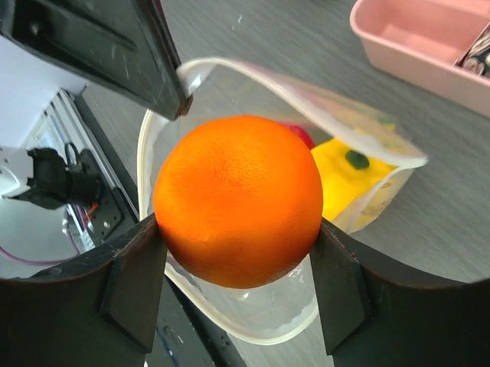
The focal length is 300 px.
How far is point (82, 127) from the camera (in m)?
0.64
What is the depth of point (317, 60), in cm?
41.4
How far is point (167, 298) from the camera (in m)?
0.46
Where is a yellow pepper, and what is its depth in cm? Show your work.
Position in the image: (349, 173)
Edges: (320, 145), (361, 195)
Size in pixels = sqrt((361 - 320)^2 + (195 - 145)^2) = 65 px
Actual size: about 5.5 cm
Distance from the camera = focal length * actual size / size in pixels = 300 * 5.5 / 65 = 25.4 cm
